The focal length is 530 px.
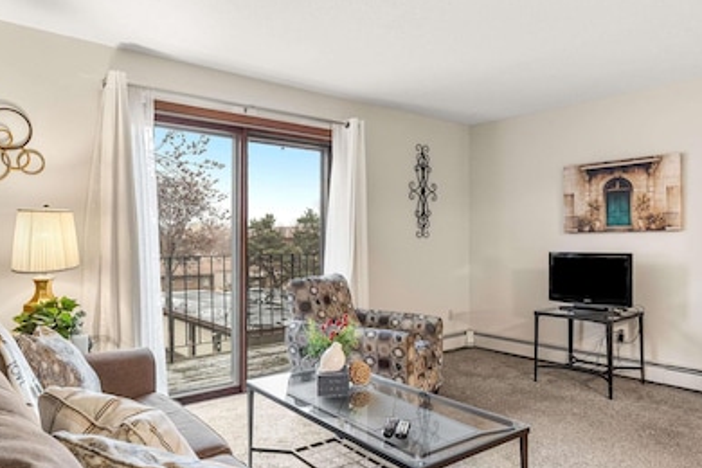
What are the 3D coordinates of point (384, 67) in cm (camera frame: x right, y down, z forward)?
(24, -117, 396)

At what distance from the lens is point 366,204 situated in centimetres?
482

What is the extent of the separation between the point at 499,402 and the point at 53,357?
116 inches

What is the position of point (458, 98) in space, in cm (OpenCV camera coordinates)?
(94, -116, 478)

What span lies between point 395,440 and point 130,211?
2.45 metres

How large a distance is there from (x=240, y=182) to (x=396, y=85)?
147cm

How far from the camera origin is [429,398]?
246cm

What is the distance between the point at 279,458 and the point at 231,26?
248cm

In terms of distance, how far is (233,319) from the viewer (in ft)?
13.7

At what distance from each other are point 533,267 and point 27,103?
432 cm

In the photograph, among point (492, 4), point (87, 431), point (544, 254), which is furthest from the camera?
point (544, 254)

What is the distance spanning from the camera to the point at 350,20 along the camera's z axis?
3.17m

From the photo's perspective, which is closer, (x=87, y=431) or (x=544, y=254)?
(x=87, y=431)

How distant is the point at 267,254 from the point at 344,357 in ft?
6.44

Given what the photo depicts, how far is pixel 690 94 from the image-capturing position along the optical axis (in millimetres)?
4203

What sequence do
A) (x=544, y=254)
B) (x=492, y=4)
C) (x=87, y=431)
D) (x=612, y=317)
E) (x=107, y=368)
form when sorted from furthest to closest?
(x=544, y=254) > (x=612, y=317) > (x=492, y=4) > (x=107, y=368) > (x=87, y=431)

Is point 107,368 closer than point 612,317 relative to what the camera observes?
Yes

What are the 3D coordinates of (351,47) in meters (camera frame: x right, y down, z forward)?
(0.01, -1.18, 3.57)

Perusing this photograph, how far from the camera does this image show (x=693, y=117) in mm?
4168

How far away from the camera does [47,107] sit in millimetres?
3388

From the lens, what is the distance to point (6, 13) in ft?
10.4

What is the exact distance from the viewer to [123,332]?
3.45 m

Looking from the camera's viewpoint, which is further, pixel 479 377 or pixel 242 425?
pixel 479 377
